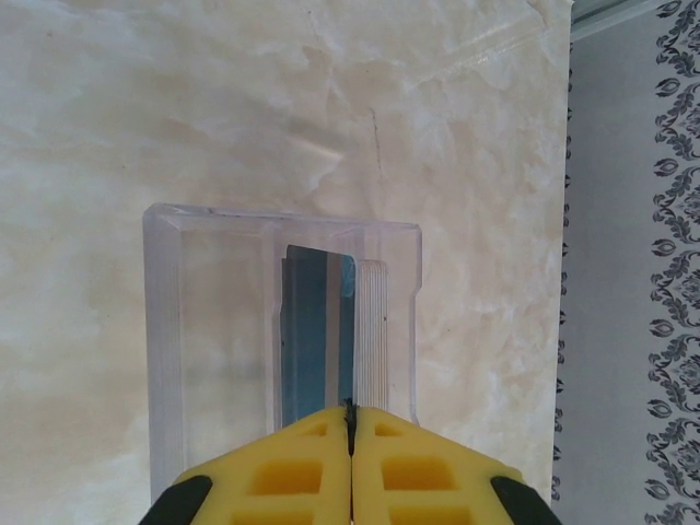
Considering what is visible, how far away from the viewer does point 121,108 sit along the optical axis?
0.467ft

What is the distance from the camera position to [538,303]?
29.4 centimetres

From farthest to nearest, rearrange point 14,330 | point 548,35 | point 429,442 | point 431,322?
point 548,35 > point 431,322 > point 14,330 > point 429,442

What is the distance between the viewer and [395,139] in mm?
214

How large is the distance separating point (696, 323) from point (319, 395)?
27.2 centimetres

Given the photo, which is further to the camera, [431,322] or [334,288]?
[431,322]

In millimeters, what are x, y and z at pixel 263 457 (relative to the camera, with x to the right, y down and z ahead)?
(-14, 31, 69)

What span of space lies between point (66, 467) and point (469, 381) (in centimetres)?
19.8

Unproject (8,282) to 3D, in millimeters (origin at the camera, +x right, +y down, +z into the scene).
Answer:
(-101, 5, 126)

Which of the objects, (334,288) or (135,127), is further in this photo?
(334,288)

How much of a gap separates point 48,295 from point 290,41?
5.23 inches

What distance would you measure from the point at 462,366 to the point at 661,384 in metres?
0.17

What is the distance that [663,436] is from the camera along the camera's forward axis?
0.998ft

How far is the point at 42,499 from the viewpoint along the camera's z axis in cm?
13.1

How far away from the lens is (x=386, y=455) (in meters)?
0.07

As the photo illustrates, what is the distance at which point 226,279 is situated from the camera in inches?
6.49

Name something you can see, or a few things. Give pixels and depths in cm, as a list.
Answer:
- blue card (313, 328): 18.4 cm
- card holder (207, 328): 16.0 cm

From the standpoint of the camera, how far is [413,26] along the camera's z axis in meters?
0.22
